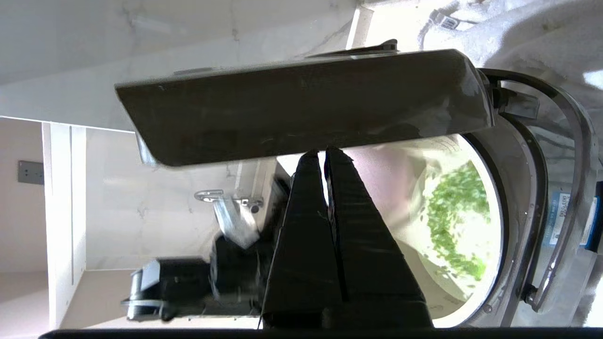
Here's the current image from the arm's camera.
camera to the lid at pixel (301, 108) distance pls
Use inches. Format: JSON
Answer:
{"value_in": 5.6}
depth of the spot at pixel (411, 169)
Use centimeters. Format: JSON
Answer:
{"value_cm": 44.6}
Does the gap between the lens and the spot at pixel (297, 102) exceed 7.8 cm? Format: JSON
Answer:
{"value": true}
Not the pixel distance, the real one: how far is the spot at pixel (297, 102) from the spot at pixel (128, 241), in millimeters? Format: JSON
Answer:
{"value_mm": 1600}
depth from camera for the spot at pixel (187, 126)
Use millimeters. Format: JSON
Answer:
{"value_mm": 134}
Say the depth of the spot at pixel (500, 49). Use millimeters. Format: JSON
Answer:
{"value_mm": 414}
